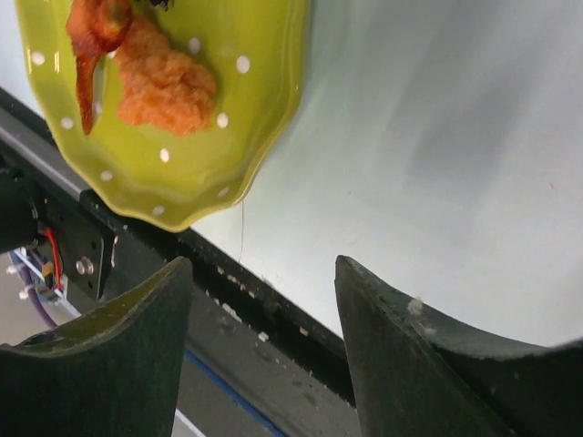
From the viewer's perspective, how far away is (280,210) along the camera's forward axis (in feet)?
0.66

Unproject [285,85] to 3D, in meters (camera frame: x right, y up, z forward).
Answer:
(-0.003, 0.055, 0.163)

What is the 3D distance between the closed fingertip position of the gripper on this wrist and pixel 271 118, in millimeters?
66

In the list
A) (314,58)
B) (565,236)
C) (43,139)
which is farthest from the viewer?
(43,139)

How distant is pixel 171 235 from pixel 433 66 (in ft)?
0.60

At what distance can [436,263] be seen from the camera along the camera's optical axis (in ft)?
0.55

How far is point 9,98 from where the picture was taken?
308mm

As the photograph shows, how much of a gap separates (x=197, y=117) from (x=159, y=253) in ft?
0.40

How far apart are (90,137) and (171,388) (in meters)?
0.19

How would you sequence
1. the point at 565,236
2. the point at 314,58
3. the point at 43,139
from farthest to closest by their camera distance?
the point at 43,139 → the point at 314,58 → the point at 565,236

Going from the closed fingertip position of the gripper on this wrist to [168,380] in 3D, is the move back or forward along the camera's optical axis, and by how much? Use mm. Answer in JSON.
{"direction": "back", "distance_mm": 43}

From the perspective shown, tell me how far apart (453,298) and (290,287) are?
8.1 cm

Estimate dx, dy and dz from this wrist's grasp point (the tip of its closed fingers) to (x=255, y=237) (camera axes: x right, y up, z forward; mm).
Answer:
(-9, 8, 64)

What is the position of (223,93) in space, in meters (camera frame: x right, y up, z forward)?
(-0.032, 0.060, 0.185)

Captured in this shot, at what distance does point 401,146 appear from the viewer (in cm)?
16.0

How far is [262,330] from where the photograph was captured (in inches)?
9.09

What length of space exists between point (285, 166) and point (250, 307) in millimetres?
93

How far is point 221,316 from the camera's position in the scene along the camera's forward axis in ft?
0.80

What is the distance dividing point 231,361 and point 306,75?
180 millimetres

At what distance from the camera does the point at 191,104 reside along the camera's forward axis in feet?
0.54

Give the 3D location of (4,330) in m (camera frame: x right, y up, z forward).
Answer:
(-0.358, -0.140, 0.460)

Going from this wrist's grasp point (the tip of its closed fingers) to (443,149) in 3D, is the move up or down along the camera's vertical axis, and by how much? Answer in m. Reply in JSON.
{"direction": "up", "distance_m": 0.044}

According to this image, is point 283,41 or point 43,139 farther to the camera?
point 43,139

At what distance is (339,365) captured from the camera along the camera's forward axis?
215mm

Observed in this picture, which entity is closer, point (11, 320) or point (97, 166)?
point (97, 166)

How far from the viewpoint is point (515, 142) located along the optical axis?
0.14 meters
